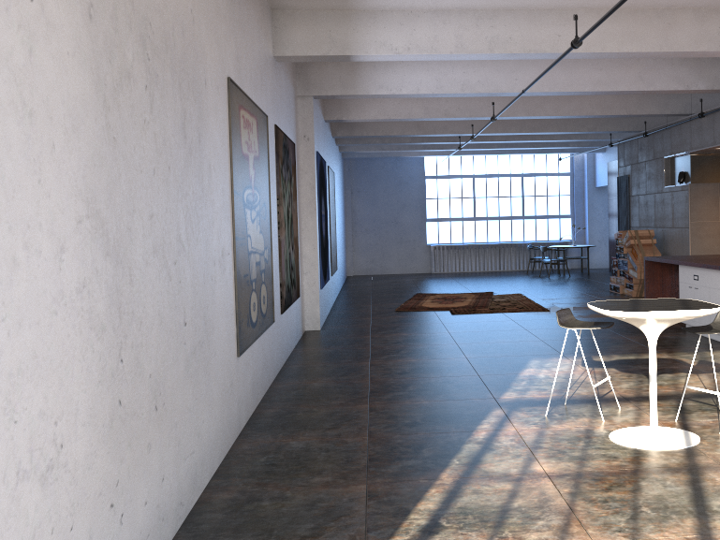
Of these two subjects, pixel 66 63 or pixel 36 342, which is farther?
pixel 66 63

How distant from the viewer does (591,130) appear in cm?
1783

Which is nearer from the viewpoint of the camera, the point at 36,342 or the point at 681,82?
the point at 36,342

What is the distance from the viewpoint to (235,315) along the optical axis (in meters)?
6.39

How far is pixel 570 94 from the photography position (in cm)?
1238

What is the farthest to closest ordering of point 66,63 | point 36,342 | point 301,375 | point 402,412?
1. point 301,375
2. point 402,412
3. point 66,63
4. point 36,342

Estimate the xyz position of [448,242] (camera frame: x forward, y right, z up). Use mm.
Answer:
(25494, 2750, 839)

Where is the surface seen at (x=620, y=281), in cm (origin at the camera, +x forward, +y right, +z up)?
(1654, 531, -23)

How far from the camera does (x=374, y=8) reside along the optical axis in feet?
30.3

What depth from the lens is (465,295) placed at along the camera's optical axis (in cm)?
1696

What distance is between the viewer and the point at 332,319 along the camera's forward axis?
45.4 feet

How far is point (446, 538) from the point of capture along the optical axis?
4.11 m

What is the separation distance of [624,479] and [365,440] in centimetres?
195

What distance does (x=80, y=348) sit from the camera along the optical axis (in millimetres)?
3084

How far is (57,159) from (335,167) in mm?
16516

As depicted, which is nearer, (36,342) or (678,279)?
(36,342)

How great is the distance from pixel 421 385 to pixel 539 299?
856cm

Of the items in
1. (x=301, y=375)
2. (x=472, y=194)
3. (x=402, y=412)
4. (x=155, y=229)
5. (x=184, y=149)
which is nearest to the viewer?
(x=155, y=229)

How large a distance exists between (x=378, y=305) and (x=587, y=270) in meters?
8.98

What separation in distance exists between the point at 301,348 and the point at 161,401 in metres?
6.54

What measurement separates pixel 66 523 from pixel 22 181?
45.7 inches

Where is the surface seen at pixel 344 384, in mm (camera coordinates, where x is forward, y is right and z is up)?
(8212, -149, -1119)

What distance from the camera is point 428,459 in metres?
5.47
